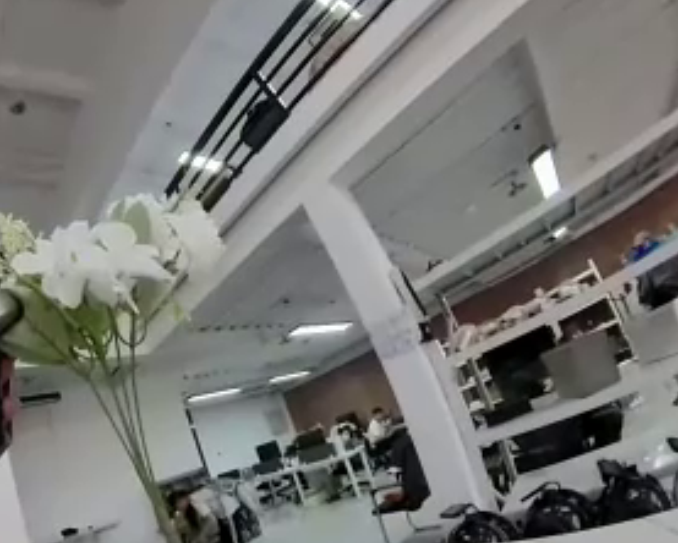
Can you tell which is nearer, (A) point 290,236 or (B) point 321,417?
(A) point 290,236

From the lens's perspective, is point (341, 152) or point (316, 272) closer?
point (341, 152)

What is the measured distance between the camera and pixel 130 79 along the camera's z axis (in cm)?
399.4

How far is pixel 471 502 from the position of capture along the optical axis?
5.603 feet

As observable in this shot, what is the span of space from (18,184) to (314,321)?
16.967ft

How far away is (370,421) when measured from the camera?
19.300 ft

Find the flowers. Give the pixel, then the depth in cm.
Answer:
[99,262], 16.8 cm

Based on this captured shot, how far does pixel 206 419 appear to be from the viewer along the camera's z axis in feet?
15.78

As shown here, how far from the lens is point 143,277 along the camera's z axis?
0.19m

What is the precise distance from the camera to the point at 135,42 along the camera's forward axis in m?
3.94

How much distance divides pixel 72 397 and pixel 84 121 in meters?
4.03

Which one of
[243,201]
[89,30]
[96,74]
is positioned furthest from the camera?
[96,74]

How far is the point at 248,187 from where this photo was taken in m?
2.58

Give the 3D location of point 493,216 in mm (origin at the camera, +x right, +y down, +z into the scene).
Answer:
(1820, -672, 4760)

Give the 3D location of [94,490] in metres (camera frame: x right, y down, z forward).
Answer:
(-2.597, 2.434, 3.015)

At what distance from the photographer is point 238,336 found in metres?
4.60

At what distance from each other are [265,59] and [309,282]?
2.19m

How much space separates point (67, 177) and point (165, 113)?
1875mm
